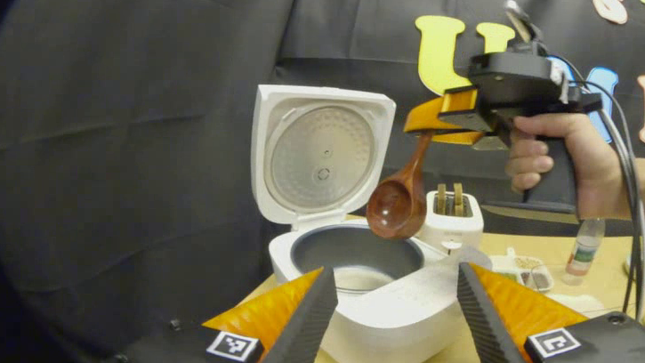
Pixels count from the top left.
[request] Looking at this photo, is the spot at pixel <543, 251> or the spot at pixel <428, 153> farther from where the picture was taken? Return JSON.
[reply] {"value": "spot at pixel <428, 153>"}
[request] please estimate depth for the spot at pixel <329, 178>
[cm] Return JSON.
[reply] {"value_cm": 53.5}
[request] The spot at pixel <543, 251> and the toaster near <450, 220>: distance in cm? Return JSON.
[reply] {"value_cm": 40.9}
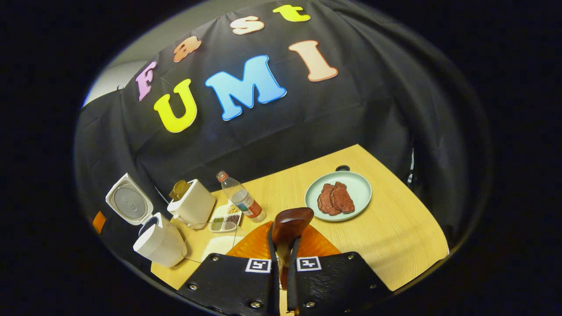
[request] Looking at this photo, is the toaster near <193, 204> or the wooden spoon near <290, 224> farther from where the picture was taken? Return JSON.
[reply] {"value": "toaster"}
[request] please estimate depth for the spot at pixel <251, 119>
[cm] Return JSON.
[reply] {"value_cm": 64.5}
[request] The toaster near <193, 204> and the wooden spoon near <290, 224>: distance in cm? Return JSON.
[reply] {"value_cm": 57.5}
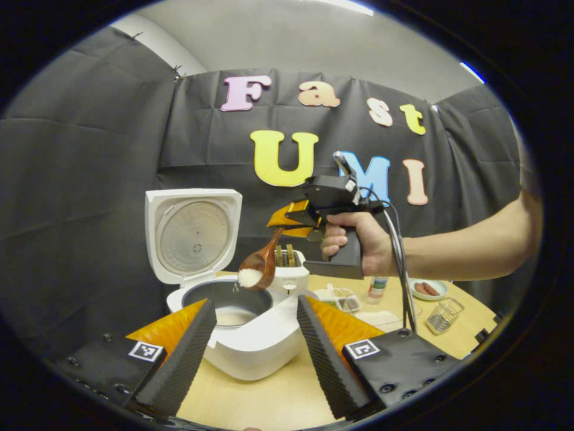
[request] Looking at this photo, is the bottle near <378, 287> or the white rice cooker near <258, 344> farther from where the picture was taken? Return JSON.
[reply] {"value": "bottle"}
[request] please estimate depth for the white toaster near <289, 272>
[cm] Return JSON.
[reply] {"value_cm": 58.2}
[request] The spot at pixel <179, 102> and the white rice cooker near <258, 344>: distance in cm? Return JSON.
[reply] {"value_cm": 133.0}
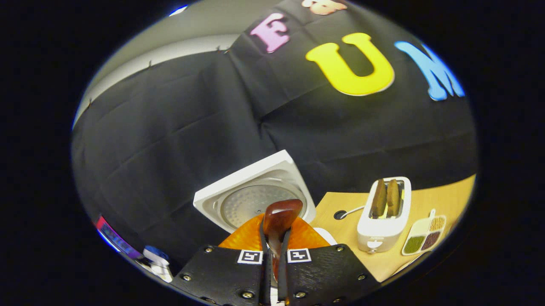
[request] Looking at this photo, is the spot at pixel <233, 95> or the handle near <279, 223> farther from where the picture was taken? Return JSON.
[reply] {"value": "spot at pixel <233, 95>"}
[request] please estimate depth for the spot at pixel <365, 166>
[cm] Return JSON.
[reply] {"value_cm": 48.1}
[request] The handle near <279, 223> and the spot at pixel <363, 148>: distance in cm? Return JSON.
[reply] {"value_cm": 51.1}
